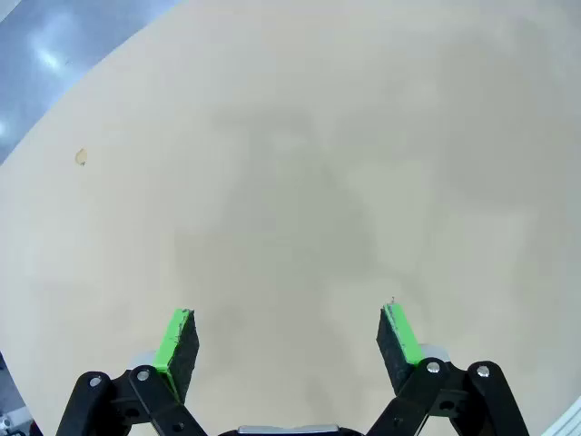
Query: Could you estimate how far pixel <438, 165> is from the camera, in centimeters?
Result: 25 centimeters.
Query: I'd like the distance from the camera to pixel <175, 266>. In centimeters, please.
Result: 27 centimeters.
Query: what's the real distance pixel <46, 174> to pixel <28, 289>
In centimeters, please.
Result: 13 centimeters.
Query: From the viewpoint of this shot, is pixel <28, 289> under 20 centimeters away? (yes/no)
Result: No.
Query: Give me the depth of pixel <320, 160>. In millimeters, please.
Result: 265 millimeters.
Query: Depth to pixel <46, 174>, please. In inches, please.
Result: 12 inches.
